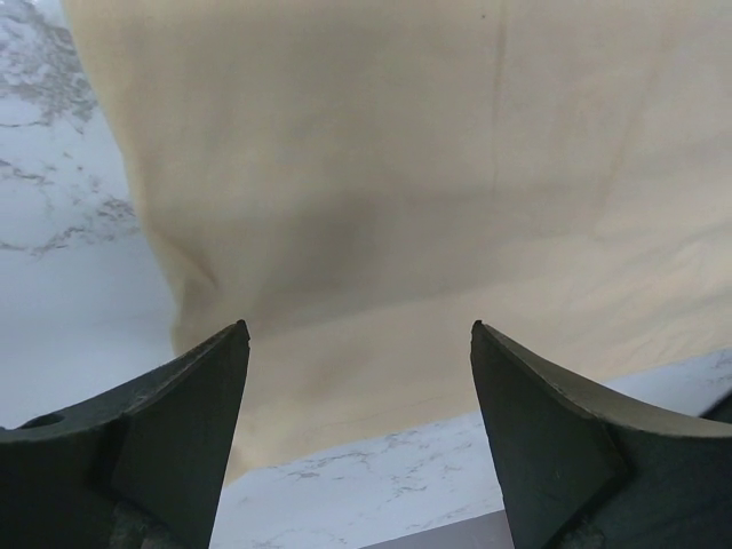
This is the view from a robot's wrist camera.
The z-distance from the camera to the spot at (329, 527) is 31.2 cm.
The camera's distance to the spot at (559, 142) comes out to 14.7 cm.
The spot at (452, 117) lies at a distance from the spot at (71, 108) of about 9.8 cm.
The spot at (657, 134) appears at a camera distance of 15.6 cm.
From the look of it, the spot at (452, 117) is 13.1 cm from the camera.
